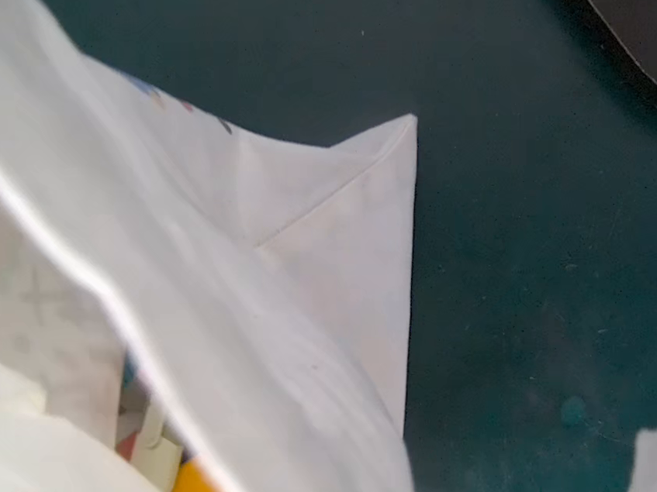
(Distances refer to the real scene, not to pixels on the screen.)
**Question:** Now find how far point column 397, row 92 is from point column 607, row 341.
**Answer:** 18.1 centimeters.

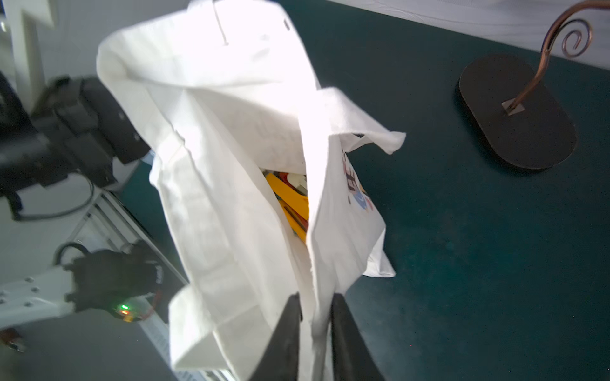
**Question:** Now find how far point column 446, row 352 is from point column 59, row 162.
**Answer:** 51.0 centimeters.

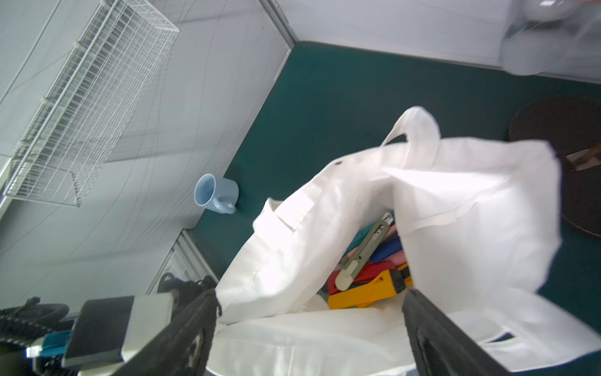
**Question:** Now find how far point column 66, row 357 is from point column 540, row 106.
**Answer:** 64.3 centimeters.

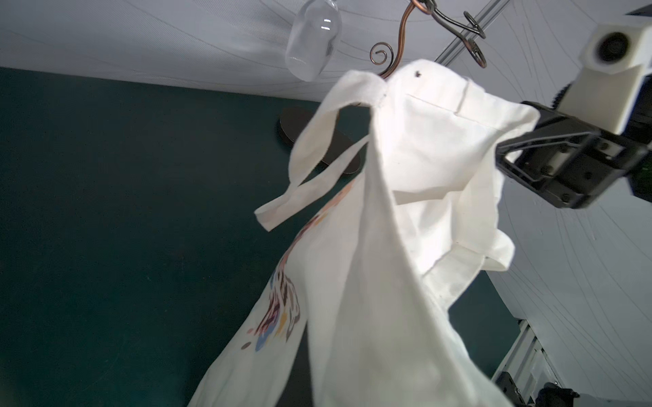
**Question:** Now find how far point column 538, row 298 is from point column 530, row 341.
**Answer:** 10.9 centimeters.

